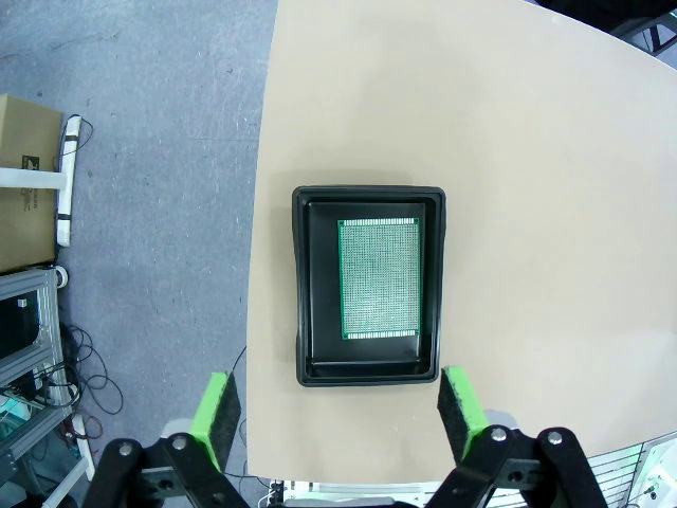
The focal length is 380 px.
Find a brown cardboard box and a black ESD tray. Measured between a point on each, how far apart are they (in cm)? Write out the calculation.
Brown cardboard box: at (29, 126), depth ≈ 94.0 cm
Black ESD tray: at (330, 360), depth ≈ 38.1 cm
Difference in the image plane ≈ 119.1 cm
Depth difference = 94.0 - 38.1 = 55.9 cm
Straight-line distance = sqrt(difference in the image plane^2 + depth difference^2) = sqrt(119.1^2 + 55.9^2) = 131.6 cm
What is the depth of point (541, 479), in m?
0.082
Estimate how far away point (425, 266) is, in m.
0.362
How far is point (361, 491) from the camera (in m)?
0.530
